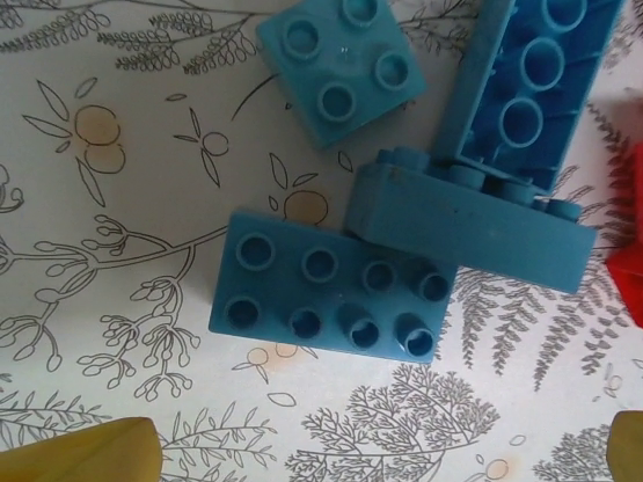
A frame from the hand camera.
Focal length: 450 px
Hey, is the blue brick seen at (299,285) within 2 cm of your fingertips right now?
A. Yes
B. No
B.
Left or right of the claw is the blue lego seen at (341,55)?
A. right
B. left
B.
What's the camera's distance to the blue lego seen at (341,55)?
A. 10.8 cm
B. 18.3 cm
A.
